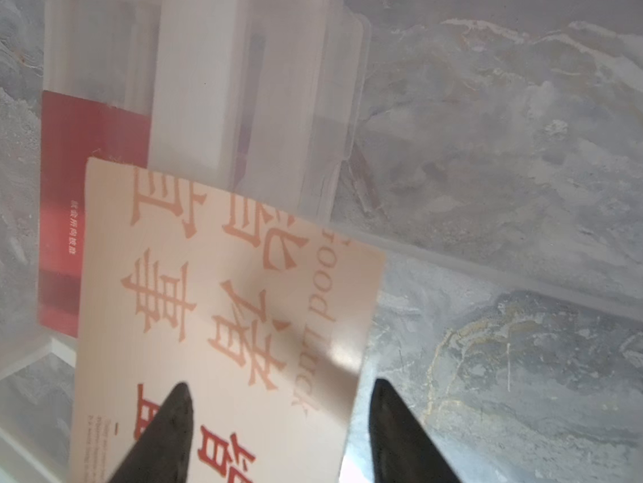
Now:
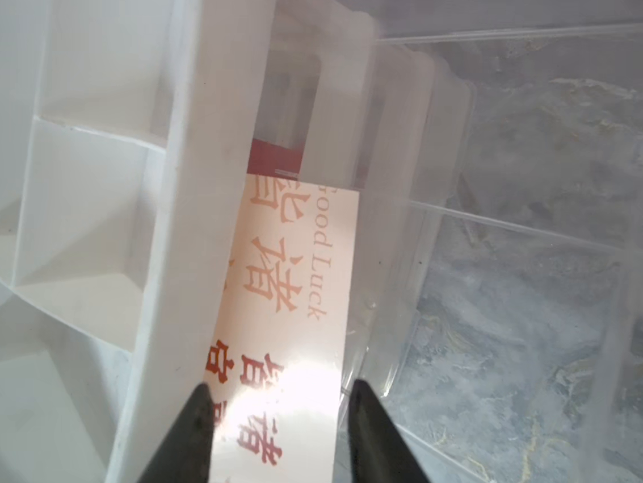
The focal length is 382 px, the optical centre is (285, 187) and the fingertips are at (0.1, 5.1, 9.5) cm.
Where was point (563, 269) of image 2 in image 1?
[457, 233]
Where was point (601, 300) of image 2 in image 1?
[492, 262]
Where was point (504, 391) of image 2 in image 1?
[401, 362]
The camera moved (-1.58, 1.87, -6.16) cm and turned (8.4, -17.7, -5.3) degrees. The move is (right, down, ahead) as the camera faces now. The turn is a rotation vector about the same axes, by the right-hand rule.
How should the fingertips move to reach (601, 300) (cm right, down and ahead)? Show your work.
Same point in image 1: (492, 262)
Lens distortion: small
Without the rotation = (492, 262) rotated by (-8.4, 17.7, 5.3) degrees = (687, 385)
Shift in x = 687 - 601 = 86 px
Pixels from centre = 687 - 285 = 402 px
Depth = (focal length × move right - pixels from centre × move ahead) / shift = (382 × (-1.58) - 402 × (-6.16)) / 86 = (-603.56 - (-2476.32)) / 86 = 1872.76 / 86 = 21.8 cm
Right of the camera ≈ 18.2 cm
Down from the camera ≈ 6.0 cm
Offset = (right, down, depth) - fingertips = (18.2, 6.0, 21.8) - (0.1, 5.1, 9.5) = (18.1, 0.9, 12.3) cm
Between the fingers? no
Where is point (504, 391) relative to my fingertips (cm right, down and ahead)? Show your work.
Same point in image 1: (401, 362)
Lens distortion: small
Without the rotation = (401, 362) rotated by (-8.4, 17.7, 5.3) degrees = (543, 492)
Shift in y = 492 - 391 = 101 px
Pixels from centre = 492 - 187 = 305 px
Depth = (focal length × move down - pixels from centre × move ahead) / shift = (382 × 1.87 - 305 × (-6.16)) / 101 = (714.34 - (-1878.8)) / 101 = 2593.14 / 101 = 25.7 cm
Right of the camera ≈ 14.9 cm
Down from the camera ≈ 12.9 cm
Offset = (right, down, depth) - fingertips = (14.9, 12.9, 25.7) - (0.1, 5.1, 9.5) = (14.8, 7.8, 16.2) cm
Between the fingers? no
